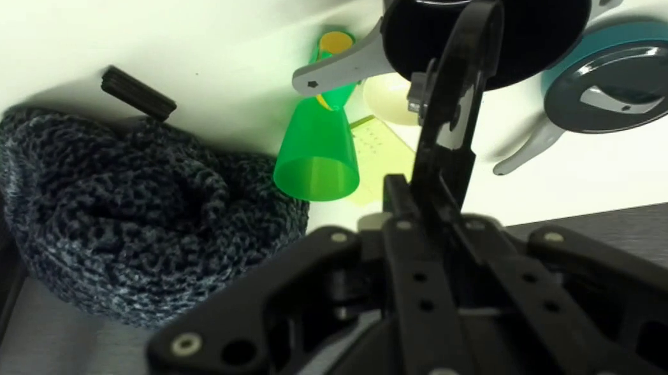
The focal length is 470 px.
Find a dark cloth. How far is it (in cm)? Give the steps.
Position in the image: (150, 222)
Edge pixels: (112, 318), (167, 124)
Apparent size = sqrt((167 - 112)^2 + (318 - 124)^2) = 202 px
Actual size: about 19.1 cm
Distance from the camera = focal length * actual size / apparent size = 470 * 19.1 / 202 = 44.4 cm
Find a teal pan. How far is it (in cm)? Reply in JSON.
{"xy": [621, 86], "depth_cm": 37.2}
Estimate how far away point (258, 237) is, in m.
0.42
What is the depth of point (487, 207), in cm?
61.4
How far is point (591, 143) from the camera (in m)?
0.49
